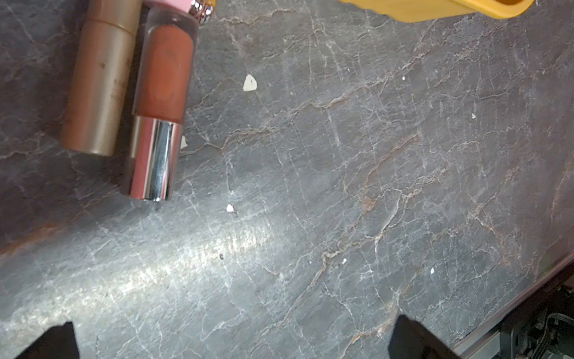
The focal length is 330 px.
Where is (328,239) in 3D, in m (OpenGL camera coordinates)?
(0.025, -0.035, -0.226)

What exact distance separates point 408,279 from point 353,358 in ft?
0.23

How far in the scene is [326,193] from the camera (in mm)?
220

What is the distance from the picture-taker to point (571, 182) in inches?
17.79

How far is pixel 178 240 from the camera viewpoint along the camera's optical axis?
0.16 meters

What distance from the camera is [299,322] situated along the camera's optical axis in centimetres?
22.0

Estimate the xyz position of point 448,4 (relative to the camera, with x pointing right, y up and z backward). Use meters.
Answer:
(0.078, 0.082, -0.173)

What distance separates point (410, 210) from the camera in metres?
0.27

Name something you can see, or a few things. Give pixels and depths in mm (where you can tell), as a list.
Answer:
- clear tube (161,82)
- matte tan tube (100,67): 115 mm

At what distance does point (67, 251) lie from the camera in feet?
0.44

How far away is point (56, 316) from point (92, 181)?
5.6 cm

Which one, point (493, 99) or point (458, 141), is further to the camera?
point (493, 99)

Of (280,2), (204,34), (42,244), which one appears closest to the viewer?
(42,244)

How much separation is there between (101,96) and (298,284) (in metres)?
0.15

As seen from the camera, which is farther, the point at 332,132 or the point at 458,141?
the point at 458,141

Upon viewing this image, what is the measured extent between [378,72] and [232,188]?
0.13 m

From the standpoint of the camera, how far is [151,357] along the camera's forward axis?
6.45 inches

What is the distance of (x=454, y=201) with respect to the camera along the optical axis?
30.9 centimetres
